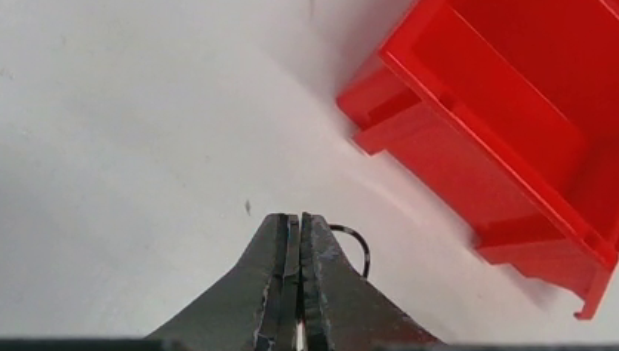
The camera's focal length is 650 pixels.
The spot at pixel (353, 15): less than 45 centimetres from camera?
Yes.

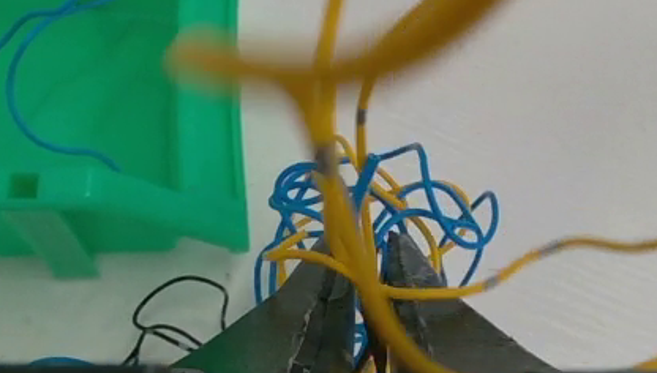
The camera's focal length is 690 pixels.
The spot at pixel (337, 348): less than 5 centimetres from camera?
No.

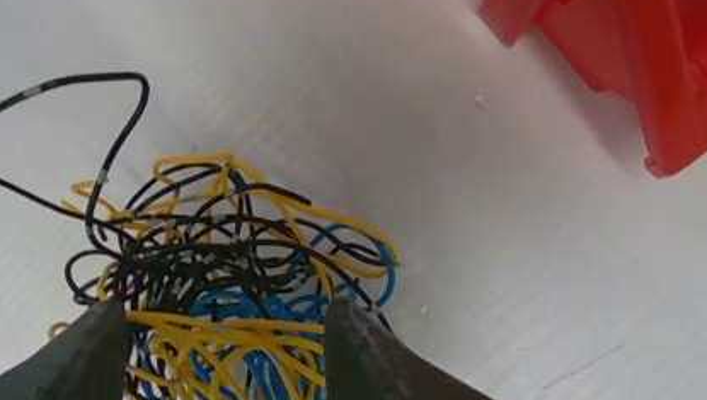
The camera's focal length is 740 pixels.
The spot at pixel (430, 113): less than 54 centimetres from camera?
Yes.

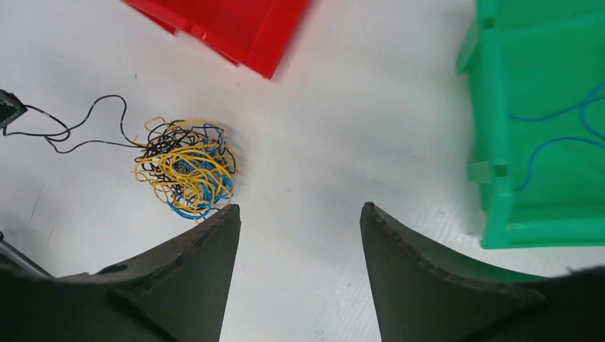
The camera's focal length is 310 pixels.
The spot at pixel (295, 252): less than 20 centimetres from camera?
No.

